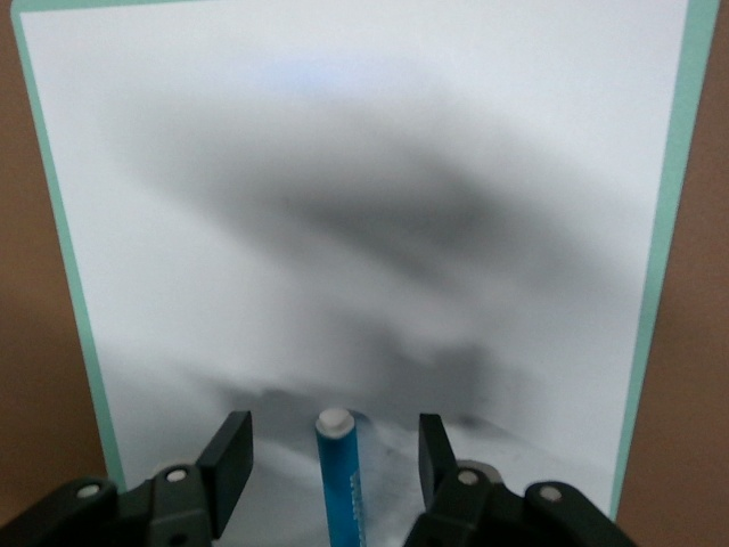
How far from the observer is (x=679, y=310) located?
0.154 m

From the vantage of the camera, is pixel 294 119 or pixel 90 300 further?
pixel 90 300

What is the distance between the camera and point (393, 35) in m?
0.138

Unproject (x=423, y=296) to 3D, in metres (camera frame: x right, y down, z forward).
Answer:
(0.020, 0.008, 0.161)

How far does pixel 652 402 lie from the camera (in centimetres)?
16.4

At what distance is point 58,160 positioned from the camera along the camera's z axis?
0.161 meters

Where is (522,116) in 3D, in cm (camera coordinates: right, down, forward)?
(5.0, -5.1, 14.1)

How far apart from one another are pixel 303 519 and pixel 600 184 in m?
0.181

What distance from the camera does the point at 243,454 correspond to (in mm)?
146

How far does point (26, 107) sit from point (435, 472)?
18.6cm

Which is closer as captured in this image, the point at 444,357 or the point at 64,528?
the point at 64,528

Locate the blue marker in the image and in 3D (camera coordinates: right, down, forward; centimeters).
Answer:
[338, 484], at (-1.1, 8.2, 17.1)

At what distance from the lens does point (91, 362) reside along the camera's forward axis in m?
0.184

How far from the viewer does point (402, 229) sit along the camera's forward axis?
15.5cm

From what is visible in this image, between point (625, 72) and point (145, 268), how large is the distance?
7.06 inches

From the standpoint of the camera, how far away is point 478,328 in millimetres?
162

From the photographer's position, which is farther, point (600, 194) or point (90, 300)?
point (90, 300)

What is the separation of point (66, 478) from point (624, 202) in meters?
0.263
